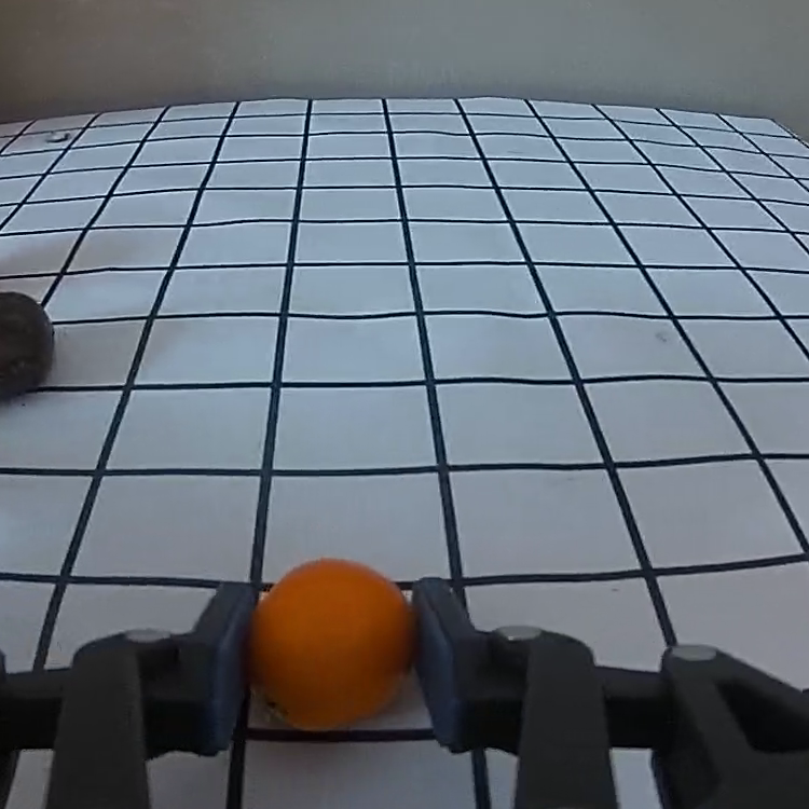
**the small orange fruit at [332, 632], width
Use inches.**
around 1.1 inches

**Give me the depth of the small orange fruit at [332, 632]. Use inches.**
around 5.0 inches

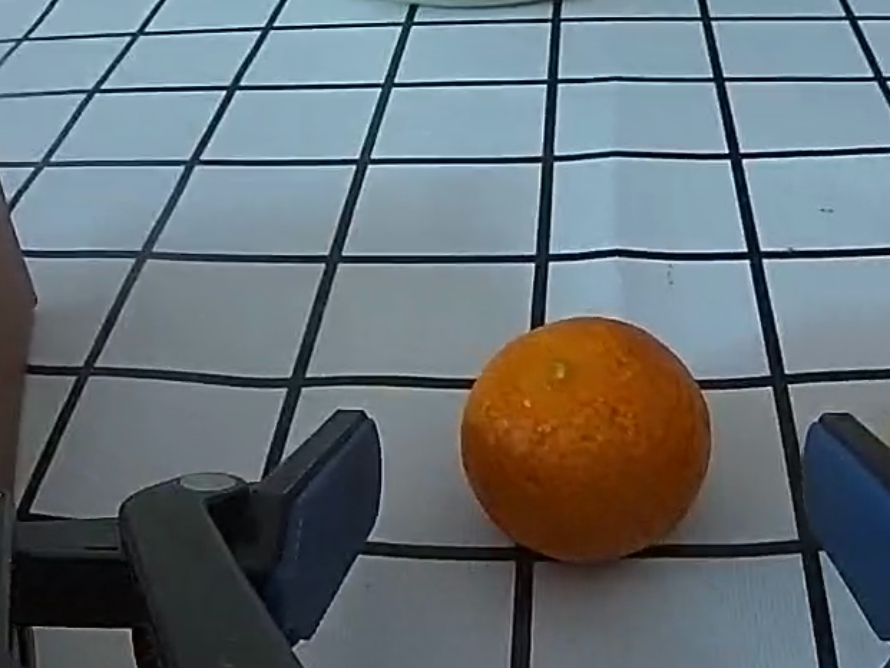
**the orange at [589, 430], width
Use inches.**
around 1.5 inches

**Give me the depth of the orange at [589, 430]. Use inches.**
around 6.2 inches

